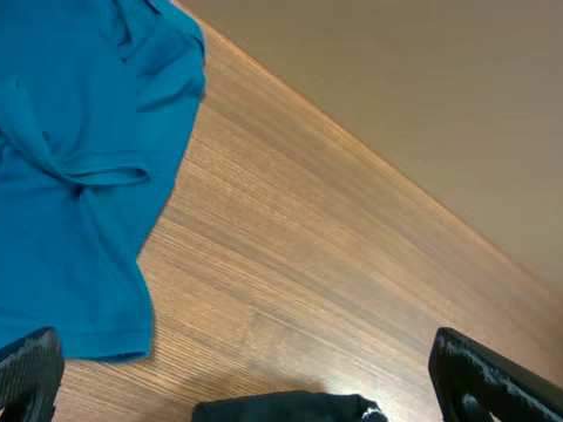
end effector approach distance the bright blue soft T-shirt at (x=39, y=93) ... 10.1 in
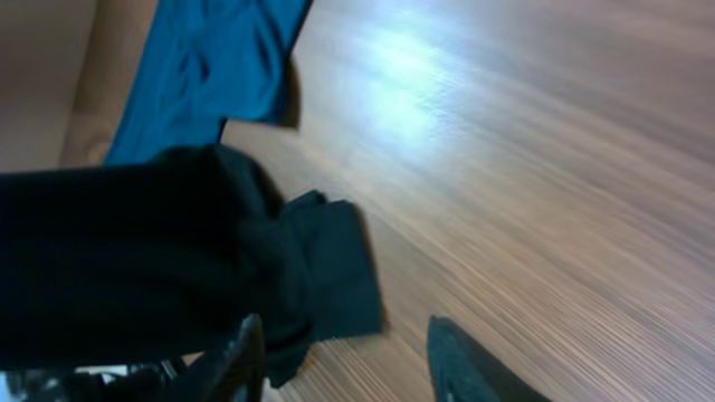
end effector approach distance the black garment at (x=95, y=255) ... 7.2 in
